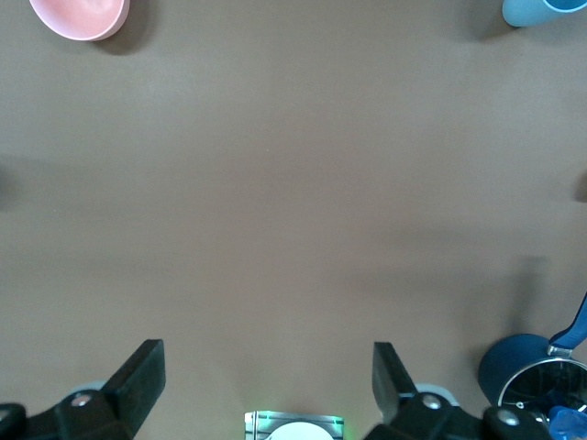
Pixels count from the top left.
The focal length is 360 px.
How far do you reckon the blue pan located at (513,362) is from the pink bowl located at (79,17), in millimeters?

Approximately 876 millimetres.

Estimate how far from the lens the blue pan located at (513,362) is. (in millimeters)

About 593 millimetres from the camera.

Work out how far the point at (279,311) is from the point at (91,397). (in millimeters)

Roughly 553 millimetres.

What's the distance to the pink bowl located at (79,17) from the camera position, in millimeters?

518 millimetres from the camera.

